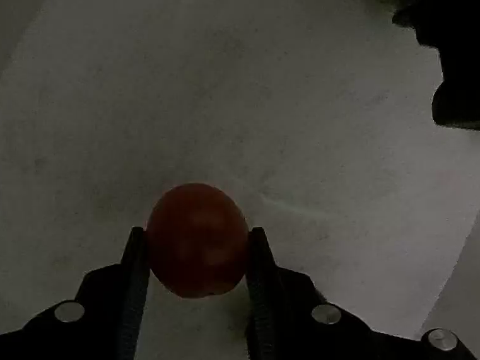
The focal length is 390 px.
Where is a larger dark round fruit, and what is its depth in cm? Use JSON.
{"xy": [199, 234], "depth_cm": 10.8}
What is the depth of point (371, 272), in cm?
17.7
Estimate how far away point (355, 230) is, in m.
0.175
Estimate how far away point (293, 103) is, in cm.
16.9
